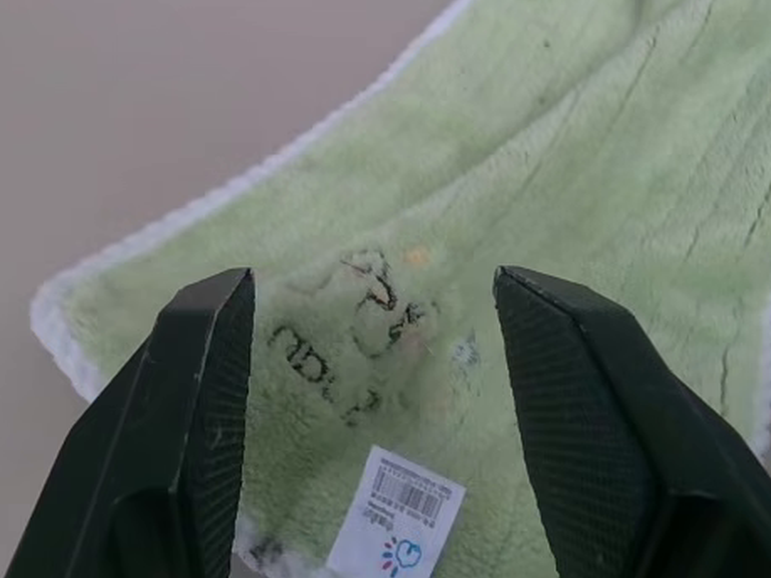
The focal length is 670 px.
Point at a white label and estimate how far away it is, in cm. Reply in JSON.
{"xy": [398, 513], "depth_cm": 13.3}
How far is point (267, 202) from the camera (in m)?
0.212
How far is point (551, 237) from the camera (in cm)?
20.1
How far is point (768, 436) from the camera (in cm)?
17.2
